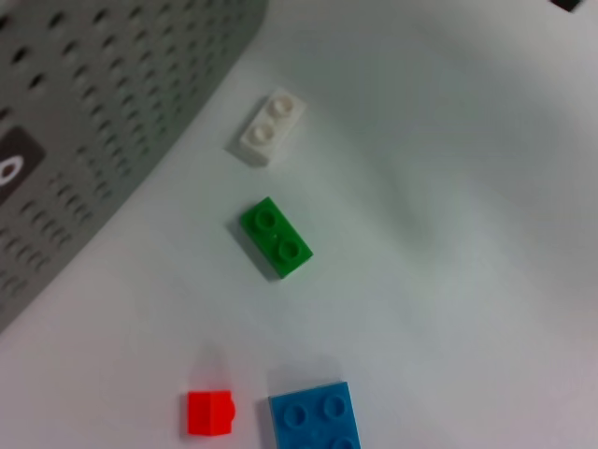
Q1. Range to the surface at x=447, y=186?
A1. Roughly 26.0 cm.

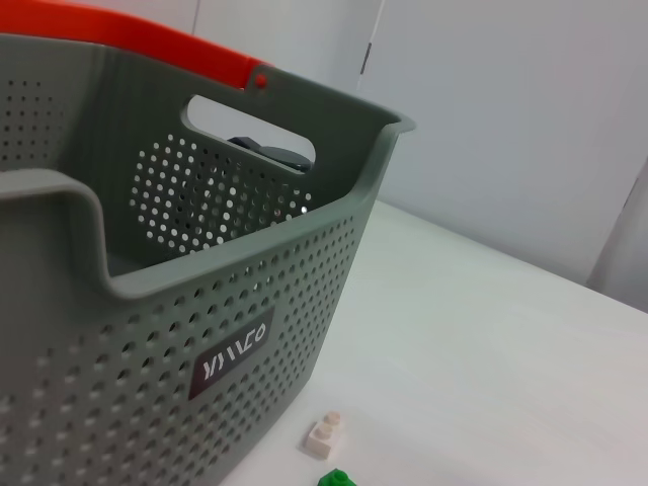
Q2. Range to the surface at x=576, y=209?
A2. Roughly 81.0 cm.

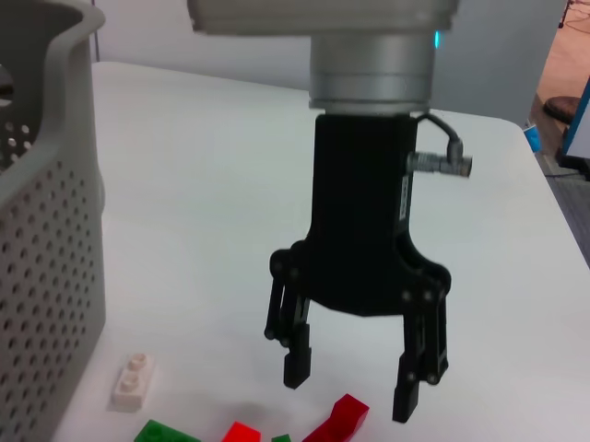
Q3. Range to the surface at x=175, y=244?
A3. Roughly 44.3 cm.

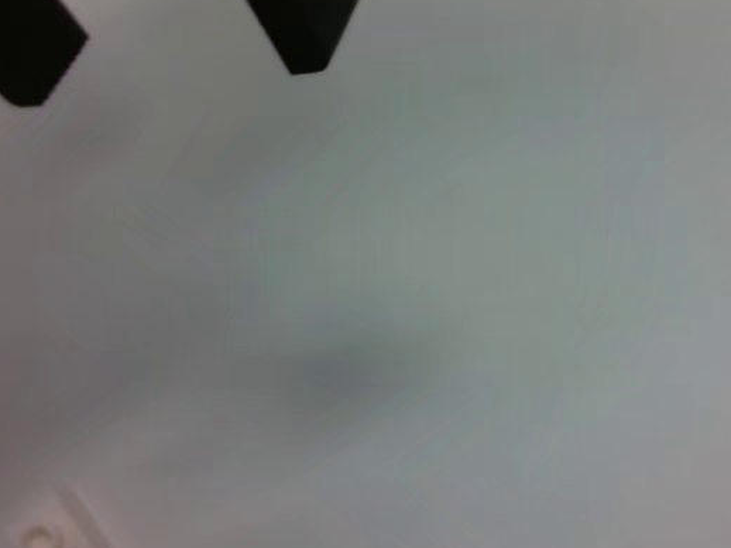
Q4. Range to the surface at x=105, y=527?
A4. Roughly 20.8 cm.

